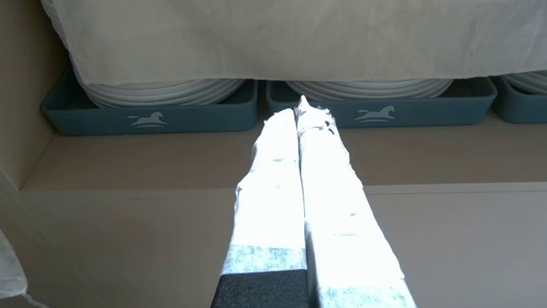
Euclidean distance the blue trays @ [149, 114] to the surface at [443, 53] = 13 inches
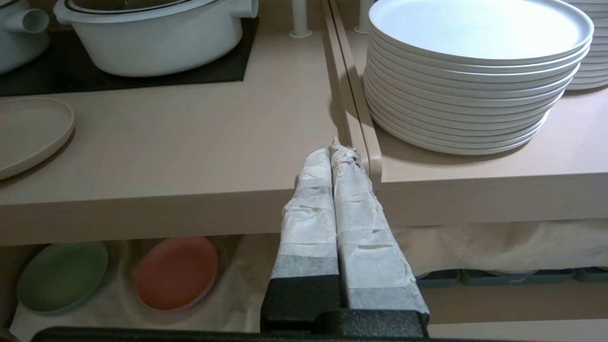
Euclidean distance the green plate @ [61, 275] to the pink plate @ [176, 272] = 11 inches
